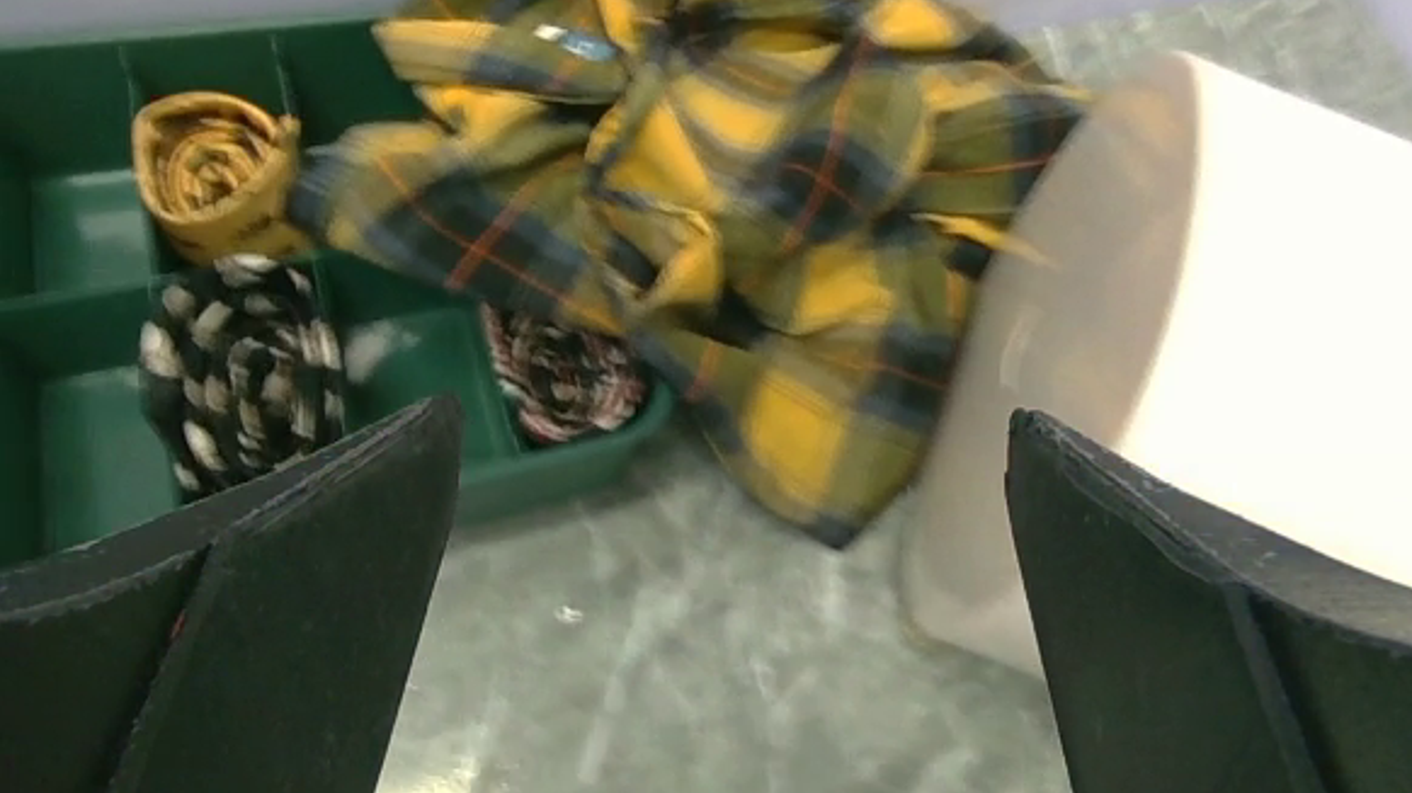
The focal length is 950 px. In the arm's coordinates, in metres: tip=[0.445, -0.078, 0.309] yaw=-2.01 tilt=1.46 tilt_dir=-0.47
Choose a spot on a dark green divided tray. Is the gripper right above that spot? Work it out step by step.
Dark green divided tray: at (83, 258)
Spot straight below the gripper: (599, 731)
Offset right in the picture ≈ -0.257 m
Offset up in the picture ≈ 0.187 m
Picture right, in the arm's axes = (cos(yaw), sin(yaw)) = (cos(-2.01), sin(-2.01)) = (-0.425, -0.905)
Picture up, in the arm's axes = (-sin(yaw), cos(yaw)) = (0.905, -0.425)
Move = offset right × picture right + offset up × picture up = -0.257 × (-0.425, -0.905) + 0.187 × (0.905, -0.425) = (0.278, 0.153) m
Goal = tip + move = (0.445, -0.078) + (0.278, 0.153) = (0.723, 0.075) m
Distance to move = √(0.278² + 0.153²) = 0.317 m
Lined up (within 0.02 m)? 0.317 ≥ 0.02, so no
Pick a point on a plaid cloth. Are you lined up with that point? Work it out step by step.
Plaid cloth: at (704, 151)
Spot straight below the gripper: (599, 731)
Offset right in the picture ≈ 0.015 m
Offset up in the picture ≈ 0.217 m
Picture right, in the arm's axes = (cos(yaw), sin(yaw)) = (cos(-2.01), sin(-2.01)) = (-0.425, -0.905)
Picture up, in the arm's axes = (-sin(yaw), cos(yaw)) = (0.905, -0.425)
Move = offset right × picture right + offset up × picture up = 0.015 × (-0.425, -0.905) + 0.217 × (0.905, -0.425) = (0.190, -0.106) m
Goal = tip + move = (0.445, -0.078) + (0.190, -0.106) = (0.635, -0.184) m
Distance to move = √(0.190² + (-0.106)²) = 0.218 m
Lined up (within 0.02 m)? 0.218 ≥ 0.02, so no
